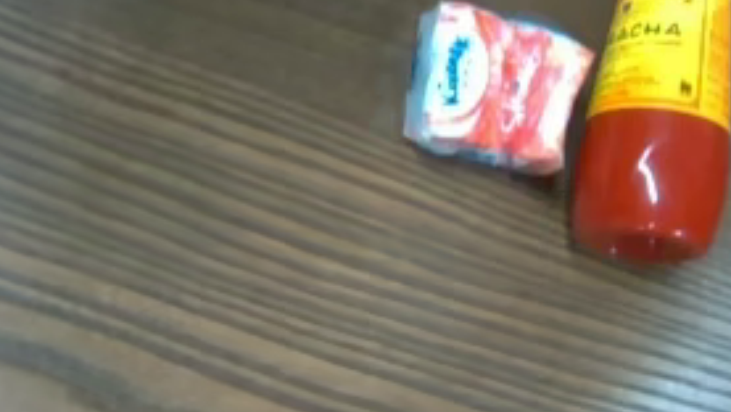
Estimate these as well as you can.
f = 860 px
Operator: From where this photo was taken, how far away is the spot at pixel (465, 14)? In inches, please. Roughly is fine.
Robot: Close to 13 in.
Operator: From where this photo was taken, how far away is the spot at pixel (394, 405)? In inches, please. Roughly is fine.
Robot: Close to 14 in.
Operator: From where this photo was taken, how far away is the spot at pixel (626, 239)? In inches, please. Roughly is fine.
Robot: Close to 14 in.
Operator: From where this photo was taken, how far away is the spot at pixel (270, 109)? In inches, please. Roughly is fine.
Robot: Close to 13 in.
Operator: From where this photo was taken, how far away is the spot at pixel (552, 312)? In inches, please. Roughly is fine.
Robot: Close to 15 in.
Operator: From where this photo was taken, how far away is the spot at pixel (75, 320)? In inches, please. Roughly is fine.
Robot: Close to 12 in.
